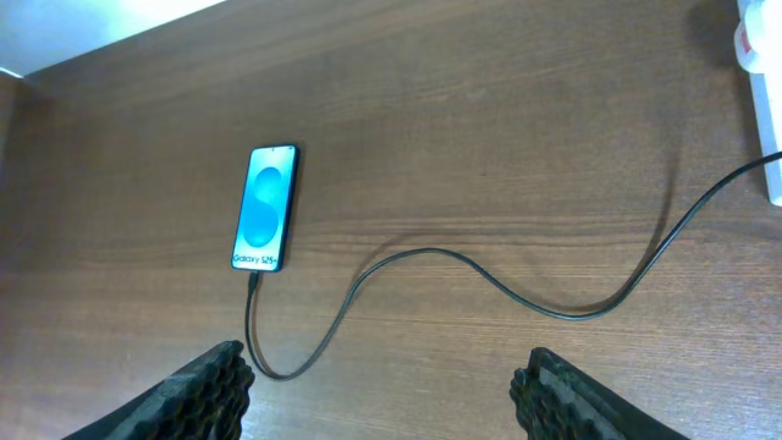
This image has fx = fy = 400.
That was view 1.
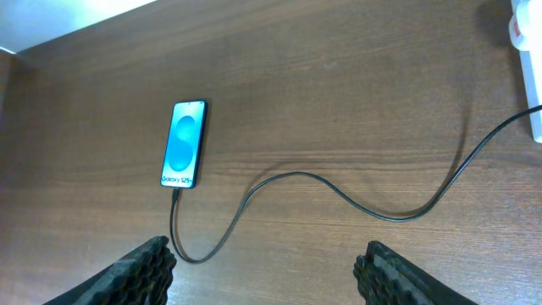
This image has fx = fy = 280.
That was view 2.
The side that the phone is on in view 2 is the left.
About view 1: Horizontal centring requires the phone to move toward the right.
